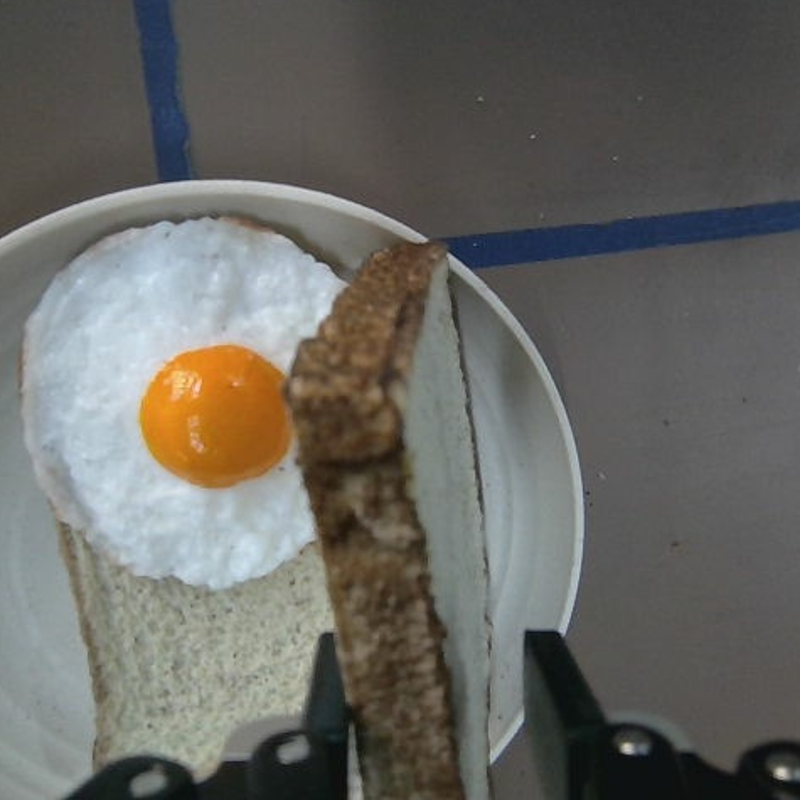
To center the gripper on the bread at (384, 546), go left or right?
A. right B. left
B. left

